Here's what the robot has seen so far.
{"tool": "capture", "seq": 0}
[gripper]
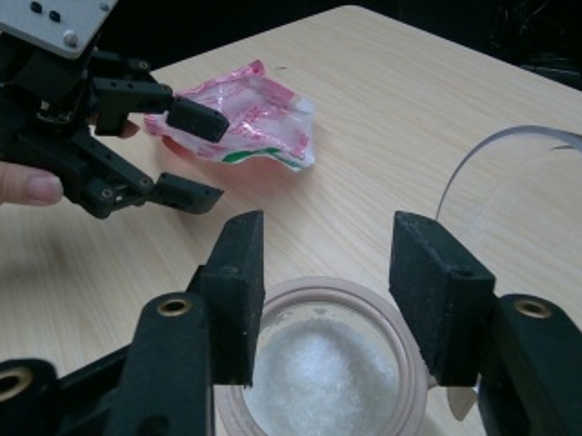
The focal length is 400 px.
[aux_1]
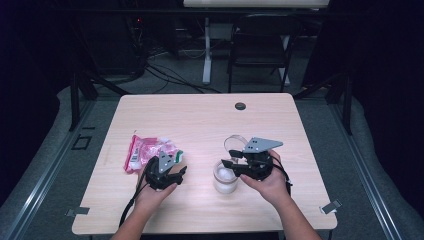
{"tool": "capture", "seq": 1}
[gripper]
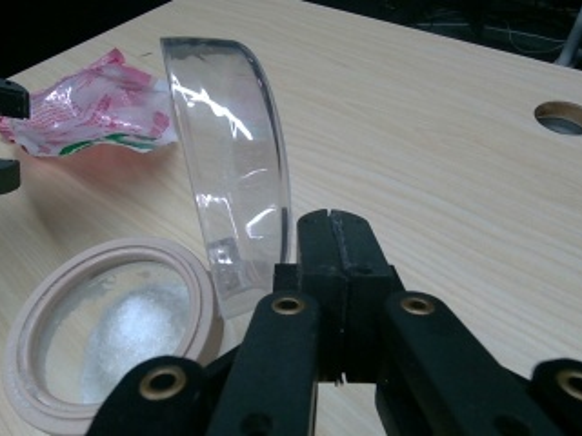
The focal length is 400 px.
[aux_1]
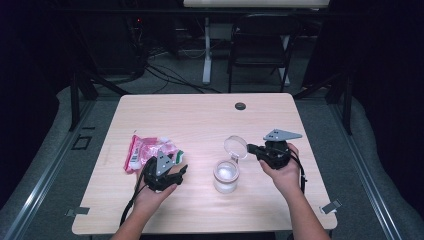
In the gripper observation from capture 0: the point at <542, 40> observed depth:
64.5 inches
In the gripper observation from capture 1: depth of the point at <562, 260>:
9.8 inches
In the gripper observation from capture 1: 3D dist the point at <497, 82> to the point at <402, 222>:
8.2 inches
